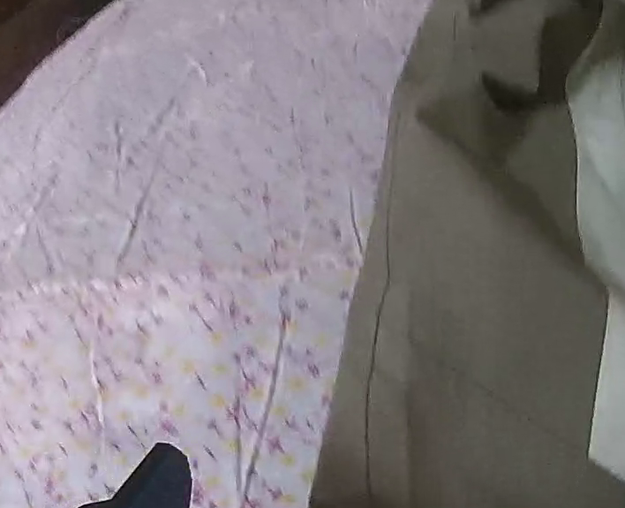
- more distant of the spot at pixel 294,262 / the spot at pixel 195,91: the spot at pixel 195,91
- nearer the camera, the spot at pixel 1,449 or the spot at pixel 3,24: the spot at pixel 1,449
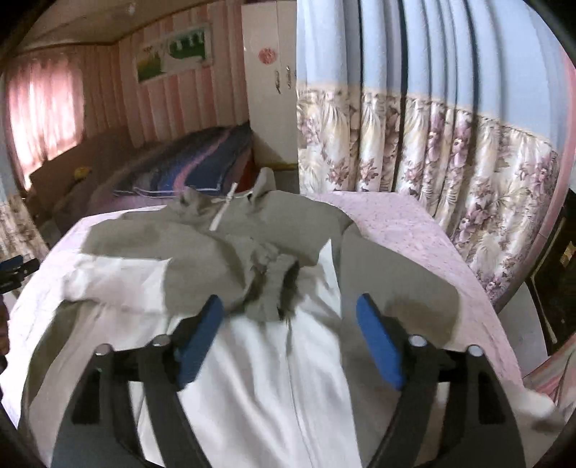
- more distant of the spot at pixel 216,108 / the spot at pixel 237,222: the spot at pixel 216,108
- nearer the camera, the spot at pixel 371,415 or the spot at pixel 376,115: the spot at pixel 371,415
